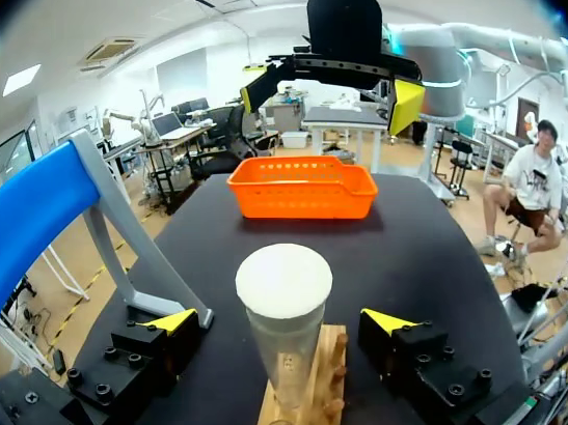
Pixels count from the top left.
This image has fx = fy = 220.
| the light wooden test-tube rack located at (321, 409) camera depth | 5.7 inches |
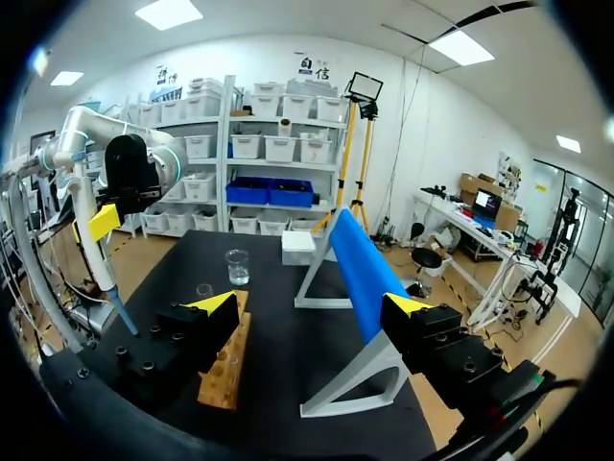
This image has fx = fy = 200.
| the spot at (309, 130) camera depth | 77.2 inches |
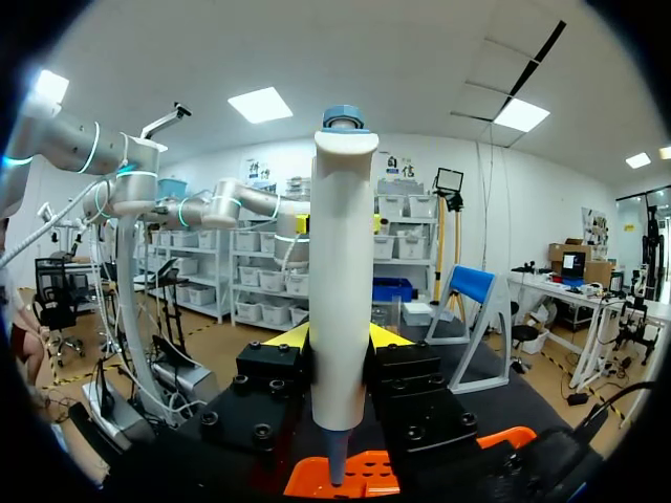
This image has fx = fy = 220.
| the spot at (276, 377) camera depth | 2.6 inches |
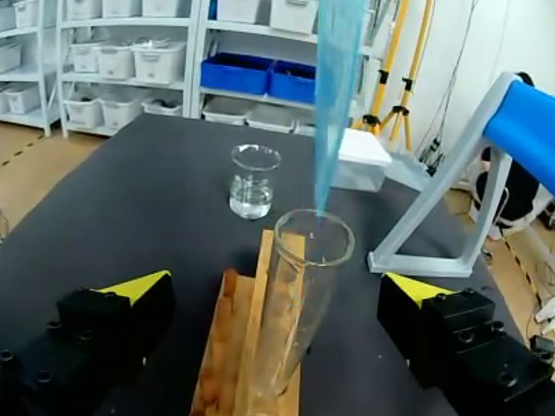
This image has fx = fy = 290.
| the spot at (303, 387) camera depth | 8.6 inches |
